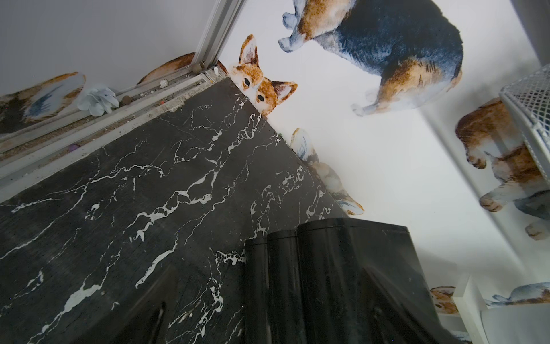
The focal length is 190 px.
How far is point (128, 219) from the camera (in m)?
0.23
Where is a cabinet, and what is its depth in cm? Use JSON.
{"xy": [326, 267], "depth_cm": 17.9}
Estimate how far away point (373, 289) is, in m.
0.08
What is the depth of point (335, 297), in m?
0.17
